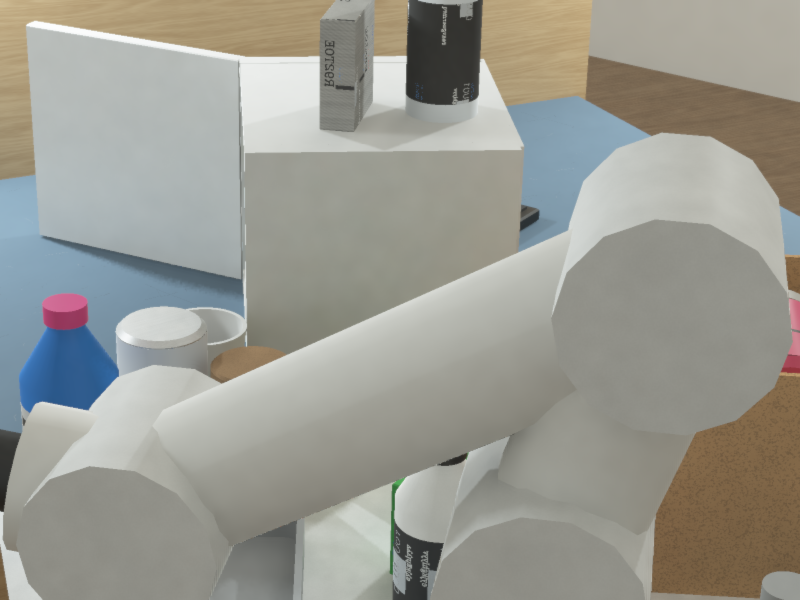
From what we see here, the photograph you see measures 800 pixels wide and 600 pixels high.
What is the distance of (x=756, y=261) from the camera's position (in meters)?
0.80

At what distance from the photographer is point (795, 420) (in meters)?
1.16

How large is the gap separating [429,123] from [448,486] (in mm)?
422

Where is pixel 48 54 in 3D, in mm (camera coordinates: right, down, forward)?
(-327, -229, 1670)

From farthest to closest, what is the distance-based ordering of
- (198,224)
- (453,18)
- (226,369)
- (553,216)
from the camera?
1. (553,216)
2. (198,224)
3. (453,18)
4. (226,369)

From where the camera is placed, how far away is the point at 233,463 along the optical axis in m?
0.93

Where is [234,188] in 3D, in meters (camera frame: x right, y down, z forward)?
(-0.151, -0.102, 1.636)

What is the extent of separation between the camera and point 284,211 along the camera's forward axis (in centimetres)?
139.2

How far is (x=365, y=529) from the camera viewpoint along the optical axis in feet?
4.22

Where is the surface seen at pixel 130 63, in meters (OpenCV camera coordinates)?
(-0.245, -0.215, 1.634)

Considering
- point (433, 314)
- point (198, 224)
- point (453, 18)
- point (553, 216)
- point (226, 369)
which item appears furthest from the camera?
point (553, 216)

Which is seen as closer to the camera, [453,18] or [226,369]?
[226,369]

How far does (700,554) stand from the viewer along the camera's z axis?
1.21 meters

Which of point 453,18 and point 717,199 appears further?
point 453,18

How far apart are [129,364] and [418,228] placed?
261 millimetres

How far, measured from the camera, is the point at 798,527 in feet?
3.92

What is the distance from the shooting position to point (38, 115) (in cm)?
170.2

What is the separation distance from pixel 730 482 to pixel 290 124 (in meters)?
0.47

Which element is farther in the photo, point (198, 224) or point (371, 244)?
point (198, 224)

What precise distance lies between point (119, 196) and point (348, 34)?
1.311ft

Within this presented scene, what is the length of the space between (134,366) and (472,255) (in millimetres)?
294

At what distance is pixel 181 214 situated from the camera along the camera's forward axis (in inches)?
65.88

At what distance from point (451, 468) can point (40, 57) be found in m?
0.75
